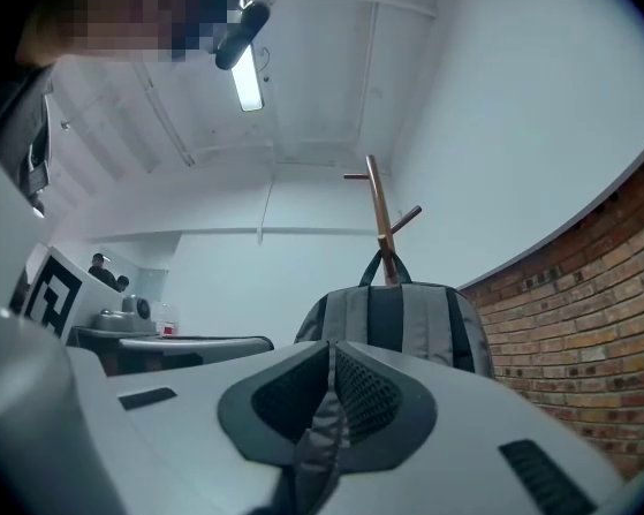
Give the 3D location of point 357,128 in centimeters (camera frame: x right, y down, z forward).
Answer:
(36.0, -137.9, 160.4)

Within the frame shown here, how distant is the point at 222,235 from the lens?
5.449 feet

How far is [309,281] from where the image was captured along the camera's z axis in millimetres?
1479

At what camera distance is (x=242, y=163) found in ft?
6.82

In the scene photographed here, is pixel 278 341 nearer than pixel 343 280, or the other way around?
pixel 278 341

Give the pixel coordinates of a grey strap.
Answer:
[313, 441]

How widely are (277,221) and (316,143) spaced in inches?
41.97

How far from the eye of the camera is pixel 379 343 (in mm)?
200

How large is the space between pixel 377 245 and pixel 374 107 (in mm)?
1369

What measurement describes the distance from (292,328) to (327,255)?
0.70 metres

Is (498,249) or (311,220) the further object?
(311,220)

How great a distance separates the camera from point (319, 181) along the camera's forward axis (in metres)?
1.90

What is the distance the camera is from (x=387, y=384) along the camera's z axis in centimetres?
6.0

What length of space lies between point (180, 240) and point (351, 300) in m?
2.14

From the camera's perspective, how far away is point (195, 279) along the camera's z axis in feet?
4.87

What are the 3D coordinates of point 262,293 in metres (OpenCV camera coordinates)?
(-0.509, 0.300, 1.439)

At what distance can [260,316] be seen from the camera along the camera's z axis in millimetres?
1357
